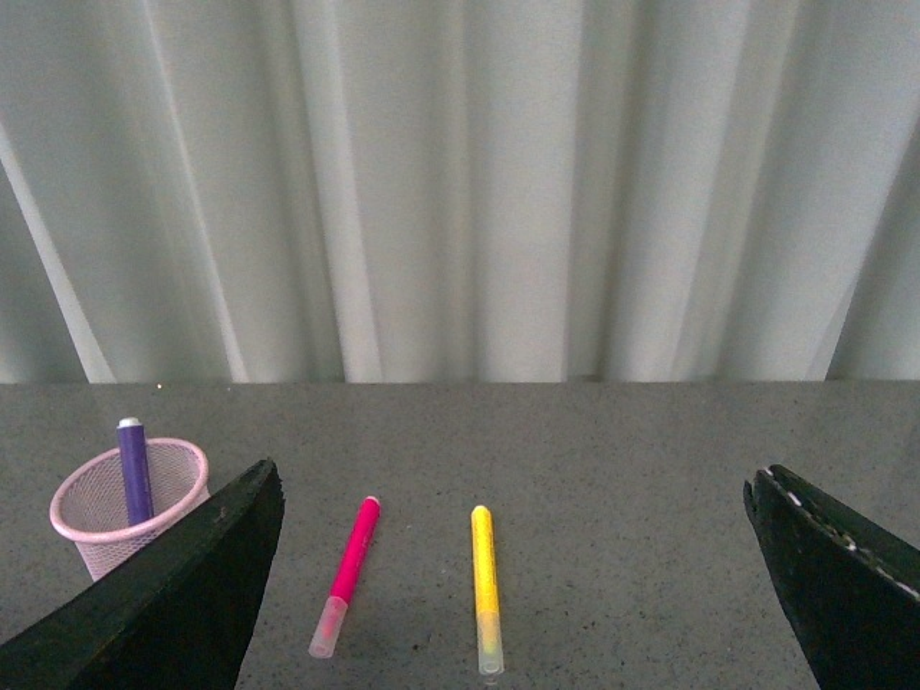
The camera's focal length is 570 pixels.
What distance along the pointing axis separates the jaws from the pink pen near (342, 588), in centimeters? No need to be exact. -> 18 centimeters
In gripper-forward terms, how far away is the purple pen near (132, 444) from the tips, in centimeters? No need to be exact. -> 22 centimeters
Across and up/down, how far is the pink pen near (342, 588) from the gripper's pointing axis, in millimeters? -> left: 90 millimeters, then down: 270 millimeters
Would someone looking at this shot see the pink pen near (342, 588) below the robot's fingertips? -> yes
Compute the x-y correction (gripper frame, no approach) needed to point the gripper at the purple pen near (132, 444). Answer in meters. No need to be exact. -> left: 0.23 meters, then down: 0.17 meters
